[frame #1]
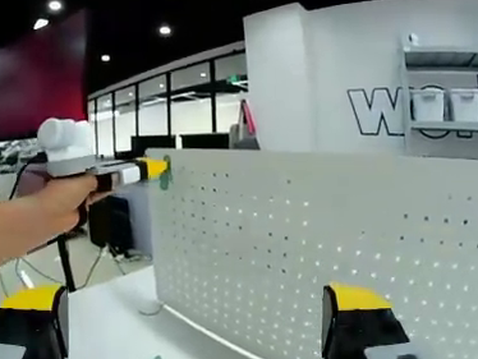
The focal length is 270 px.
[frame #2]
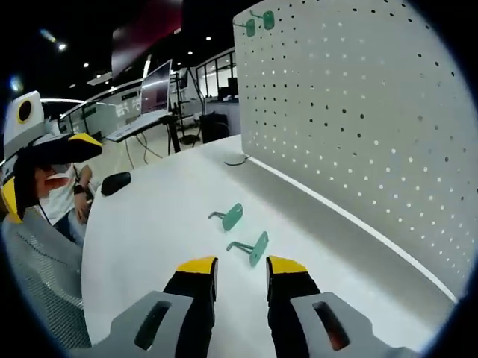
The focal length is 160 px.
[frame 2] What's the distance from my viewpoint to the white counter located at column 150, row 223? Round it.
0.2 meters

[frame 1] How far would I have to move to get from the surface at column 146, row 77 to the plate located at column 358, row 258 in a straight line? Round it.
5.4 meters

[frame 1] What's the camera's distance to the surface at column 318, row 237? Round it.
0.3 meters

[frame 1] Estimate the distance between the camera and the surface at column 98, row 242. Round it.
2.6 meters

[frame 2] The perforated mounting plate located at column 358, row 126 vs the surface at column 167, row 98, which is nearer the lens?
The perforated mounting plate located at column 358, row 126

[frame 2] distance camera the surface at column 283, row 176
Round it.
0.3 meters

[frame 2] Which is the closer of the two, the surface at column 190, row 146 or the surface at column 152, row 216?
The surface at column 152, row 216

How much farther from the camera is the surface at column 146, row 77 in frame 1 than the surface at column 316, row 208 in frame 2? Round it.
4.6 meters

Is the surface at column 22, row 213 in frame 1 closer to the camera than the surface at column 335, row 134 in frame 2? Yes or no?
No

